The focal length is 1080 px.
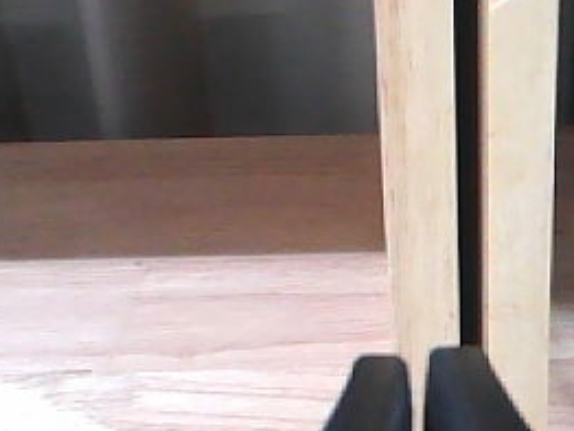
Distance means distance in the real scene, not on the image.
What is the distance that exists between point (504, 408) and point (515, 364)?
0.19m

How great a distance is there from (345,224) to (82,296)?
0.12 meters

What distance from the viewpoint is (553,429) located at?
1.183 ft

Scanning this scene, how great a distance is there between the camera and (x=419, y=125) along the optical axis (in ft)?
0.82

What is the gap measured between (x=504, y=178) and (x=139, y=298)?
231 mm

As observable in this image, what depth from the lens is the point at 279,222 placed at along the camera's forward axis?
0.51 meters

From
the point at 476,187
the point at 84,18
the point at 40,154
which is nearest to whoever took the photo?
the point at 476,187

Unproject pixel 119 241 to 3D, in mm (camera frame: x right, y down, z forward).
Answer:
(-74, 12, 503)

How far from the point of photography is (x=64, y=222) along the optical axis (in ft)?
1.72

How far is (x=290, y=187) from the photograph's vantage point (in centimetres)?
53.8

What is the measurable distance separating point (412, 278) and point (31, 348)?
20.9 centimetres

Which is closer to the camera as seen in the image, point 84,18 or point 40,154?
point 40,154

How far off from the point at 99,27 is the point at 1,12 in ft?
0.19

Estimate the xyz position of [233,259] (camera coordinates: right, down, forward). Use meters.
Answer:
(-0.023, 0.019, 0.479)

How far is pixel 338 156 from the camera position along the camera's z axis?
0.57 meters

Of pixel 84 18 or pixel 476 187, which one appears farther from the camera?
pixel 84 18

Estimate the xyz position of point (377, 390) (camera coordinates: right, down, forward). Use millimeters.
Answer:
(9, 17, 106)

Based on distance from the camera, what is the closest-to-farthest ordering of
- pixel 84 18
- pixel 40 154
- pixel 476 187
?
pixel 476 187, pixel 40 154, pixel 84 18

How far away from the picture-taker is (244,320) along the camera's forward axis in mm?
436

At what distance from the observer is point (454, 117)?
25.0 centimetres

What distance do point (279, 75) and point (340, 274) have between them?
0.25m

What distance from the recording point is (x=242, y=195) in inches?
21.04
